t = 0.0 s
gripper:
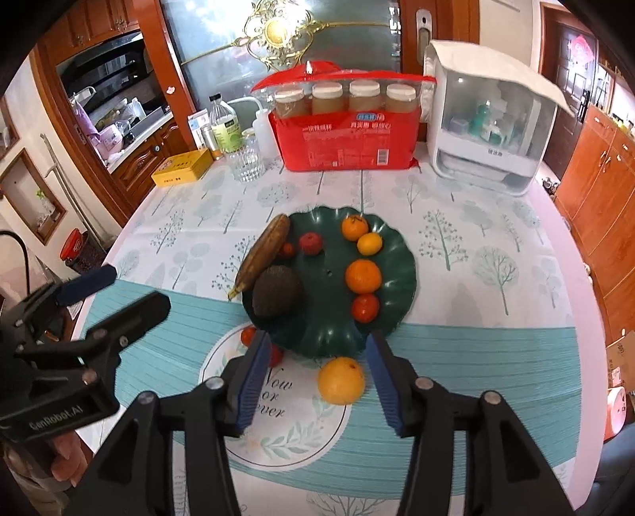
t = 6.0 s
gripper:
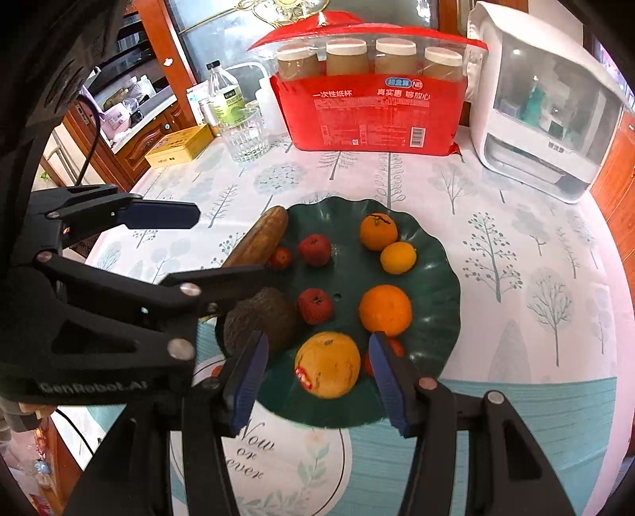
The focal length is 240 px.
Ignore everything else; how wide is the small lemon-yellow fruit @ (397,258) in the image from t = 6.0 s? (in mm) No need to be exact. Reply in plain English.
It's about 38 millimetres across.
